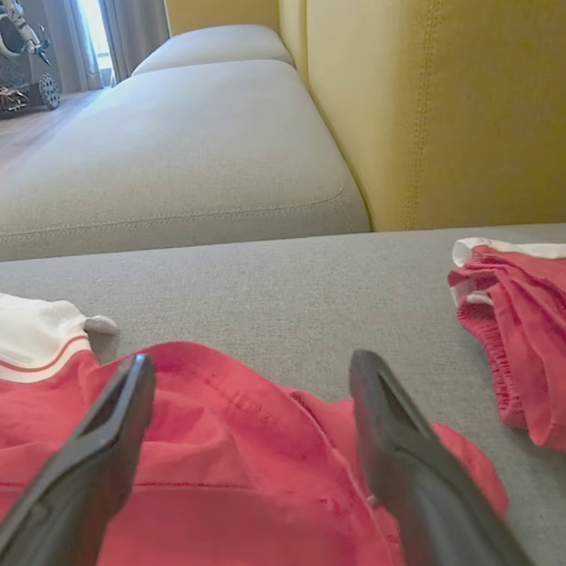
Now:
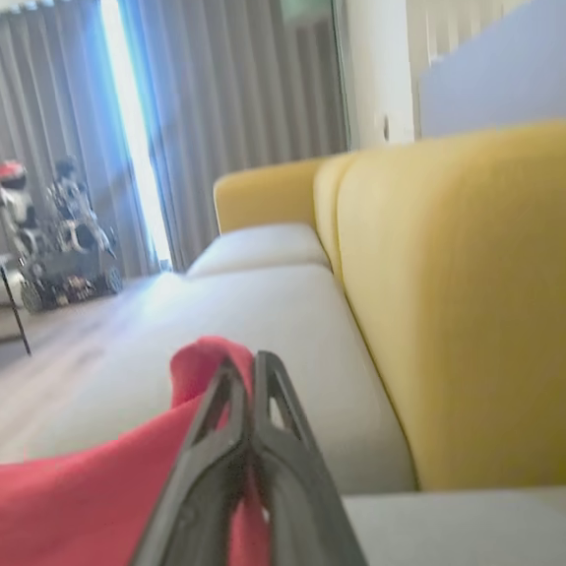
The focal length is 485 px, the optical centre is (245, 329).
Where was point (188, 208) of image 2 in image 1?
[132, 6]
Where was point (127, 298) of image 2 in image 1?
[66, 112]
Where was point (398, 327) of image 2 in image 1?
[372, 76]
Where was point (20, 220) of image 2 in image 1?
out of view
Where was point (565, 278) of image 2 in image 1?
out of view
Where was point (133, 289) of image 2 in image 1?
[73, 104]
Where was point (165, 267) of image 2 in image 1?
[108, 80]
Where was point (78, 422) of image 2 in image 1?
[16, 189]
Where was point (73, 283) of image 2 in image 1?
[2, 94]
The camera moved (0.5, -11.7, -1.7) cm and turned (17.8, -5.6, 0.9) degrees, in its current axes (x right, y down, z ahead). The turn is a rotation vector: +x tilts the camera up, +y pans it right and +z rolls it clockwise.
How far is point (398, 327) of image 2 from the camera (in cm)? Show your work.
Same point in image 1: (372, 76)
Lens distortion: small
With the camera's turn undone = (372, 76) rotated by (-17.8, 5.6, -0.9) degrees = (406, 239)
Disparity in y = 239 − 327 = -88 px
Pixels from centre = 239 − 329 = -90 px
Depth = (focal length × move down − pixels from centre × move ahead) / disparity = (485 × (-11.7) − (-90) × (-1.7)) / (-88) = (-5674.5 − 153) / (-88) = -5827.5 / (-88) = 66.2 cm
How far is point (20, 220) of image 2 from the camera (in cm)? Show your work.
Same point in image 1: out of view, so can't triangulate
Depth ≈ 357.8 cm
